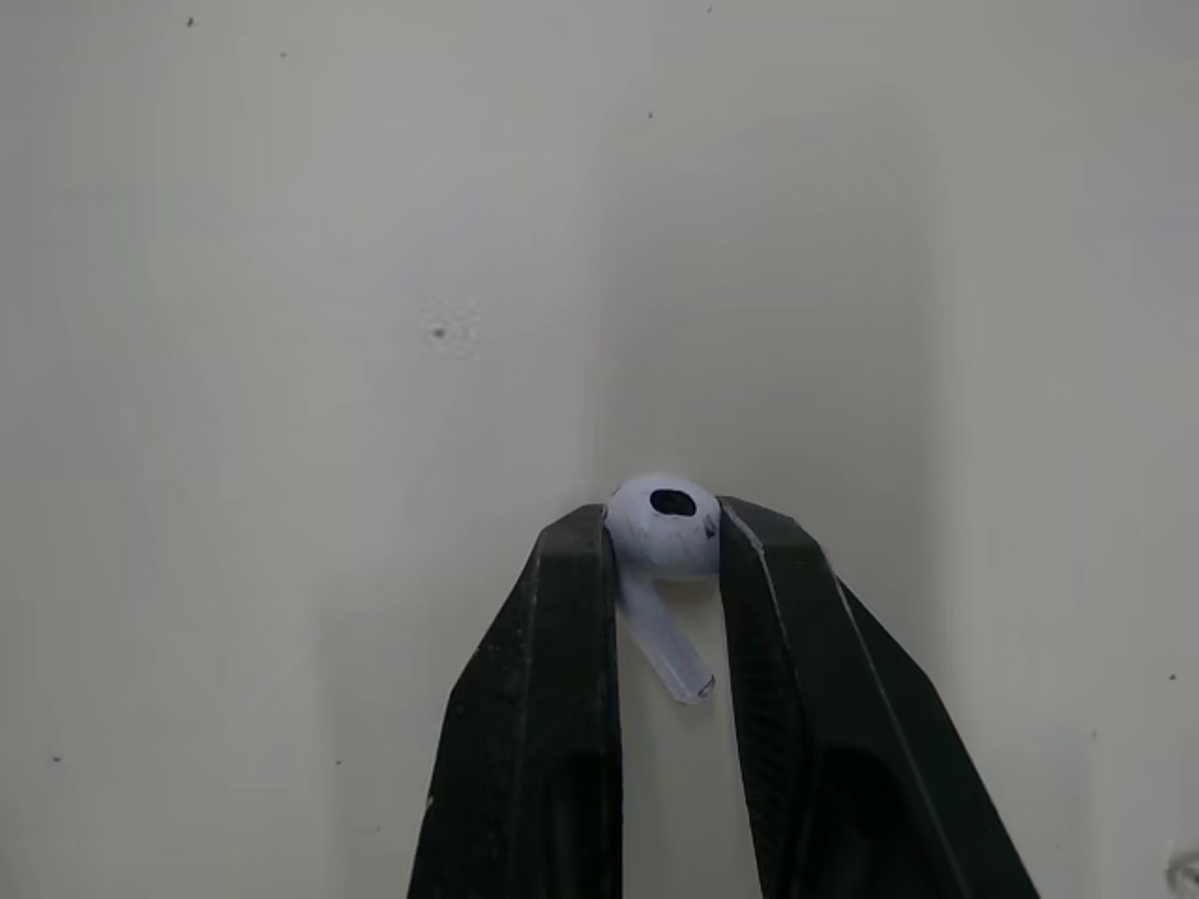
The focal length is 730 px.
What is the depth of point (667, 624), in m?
0.10
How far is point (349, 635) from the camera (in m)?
0.10
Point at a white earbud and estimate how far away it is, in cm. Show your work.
Position in the image: (660, 530)
Edge pixels: (657, 672), (663, 474)
Apparent span = sqrt((663 - 657)^2 + (672 - 474)^2) = 198 px
True span ≈ 2.6 cm
Distance = focal length * true span / apparent span = 730 * 2.6 / 198 = 9.6 cm
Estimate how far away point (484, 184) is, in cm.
9.9
